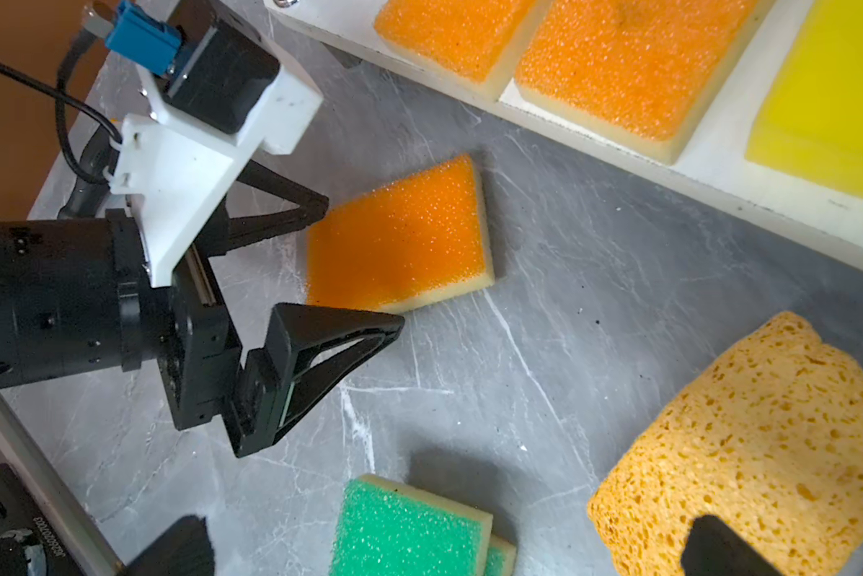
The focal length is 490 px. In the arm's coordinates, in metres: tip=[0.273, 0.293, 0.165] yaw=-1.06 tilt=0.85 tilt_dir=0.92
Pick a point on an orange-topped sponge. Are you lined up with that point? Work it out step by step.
Orange-topped sponge: at (395, 248)
Where the gripper would land if lowered straight down: (584, 469)
Offset right in the image ≈ -0.092 m
Offset up in the image ≈ 0.108 m
Image right, in the arm's axes = (cos(yaw), sin(yaw)) = (cos(-1.06), sin(-1.06)) = (0.489, -0.872)
Image up, in the arm's axes = (-sin(yaw), cos(yaw)) = (0.872, 0.489)
Move = offset right × image right + offset up × image up = -0.092 × (0.489, -0.872) + 0.108 × (0.872, 0.489) = (0.049, 0.133) m
Goal = tip + move = (0.273, 0.293) + (0.049, 0.133) = (0.322, 0.426) m
Length of the move = √(0.049² + 0.133²) = 0.142 m
Lined up (within 0.02 m)? 0.142 ≥ 0.02, so no
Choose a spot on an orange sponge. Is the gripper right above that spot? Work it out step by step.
Orange sponge: at (463, 11)
Where the gripper would land if lowered straight down: (584, 469)
Offset right in the image ≈ -0.023 m
Offset up in the image ≈ 0.180 m
Image right, in the arm's axes = (cos(yaw), sin(yaw)) = (cos(-1.06), sin(-1.06)) = (0.489, -0.872)
Image up, in the arm's axes = (-sin(yaw), cos(yaw)) = (0.872, 0.489)
Move = offset right × image right + offset up × image up = -0.023 × (0.489, -0.872) + 0.180 × (0.872, 0.489) = (0.146, 0.108) m
Goal = tip + move = (0.273, 0.293) + (0.146, 0.108) = (0.419, 0.401) m
Length of the move = √(0.146² + 0.108²) = 0.182 m
Lined up (within 0.02 m)? 0.182 ≥ 0.02, so no
